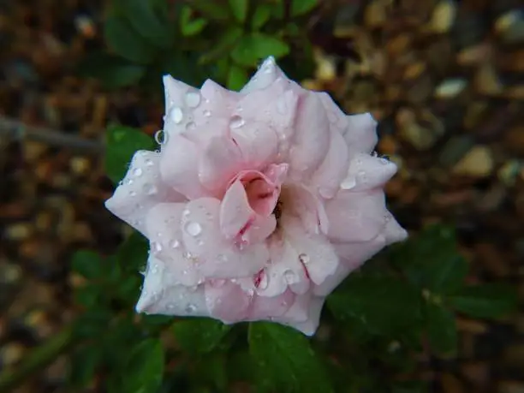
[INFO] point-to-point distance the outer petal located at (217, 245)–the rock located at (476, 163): 172 mm
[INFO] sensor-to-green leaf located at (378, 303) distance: 227 mm
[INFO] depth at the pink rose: 182 mm
